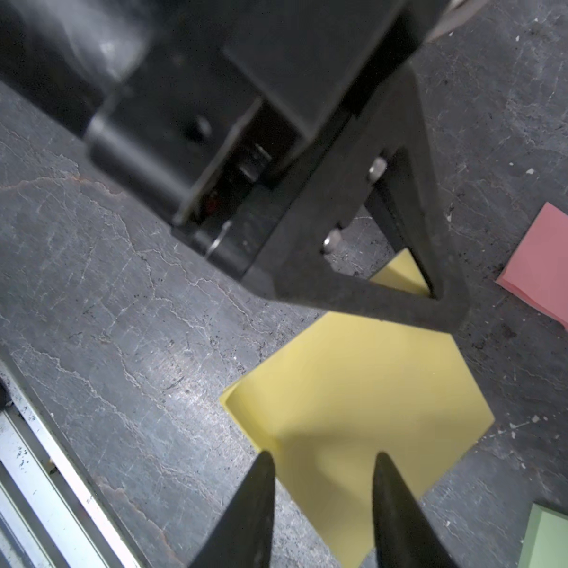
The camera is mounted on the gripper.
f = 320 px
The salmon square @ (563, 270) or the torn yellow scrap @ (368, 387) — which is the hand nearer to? The torn yellow scrap.
